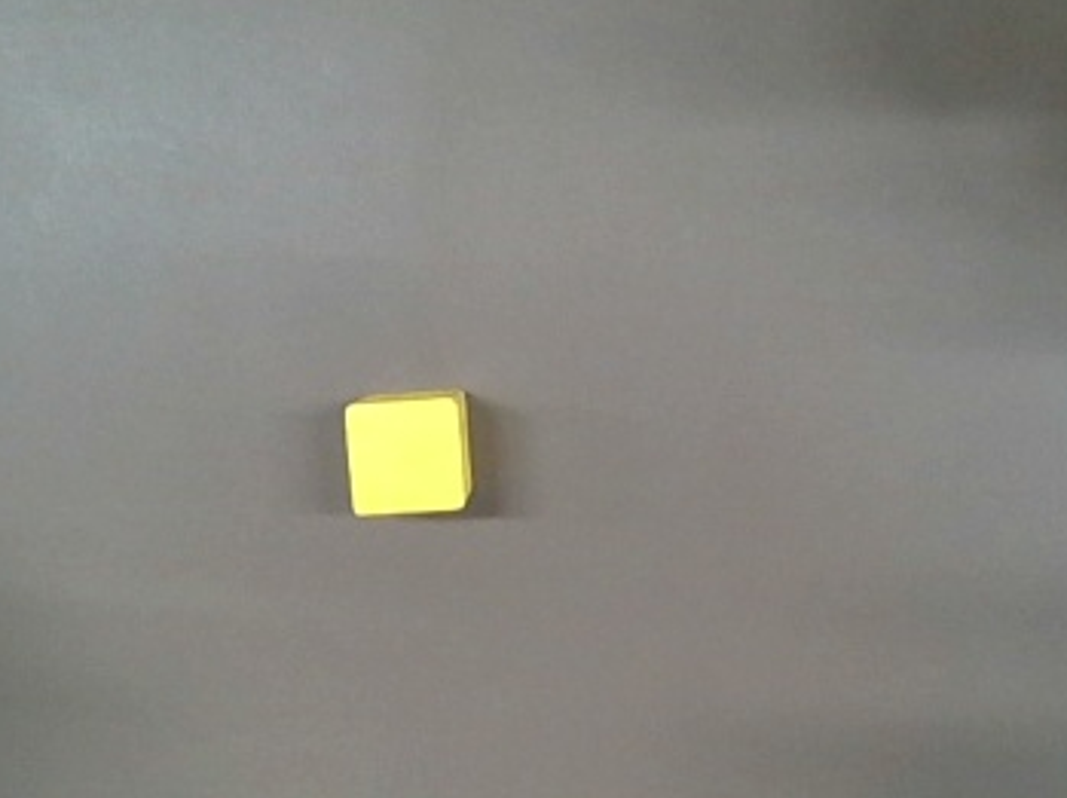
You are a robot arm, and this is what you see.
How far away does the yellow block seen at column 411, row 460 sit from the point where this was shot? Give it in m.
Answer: 0.517m
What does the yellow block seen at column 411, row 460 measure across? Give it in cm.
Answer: 5.2cm
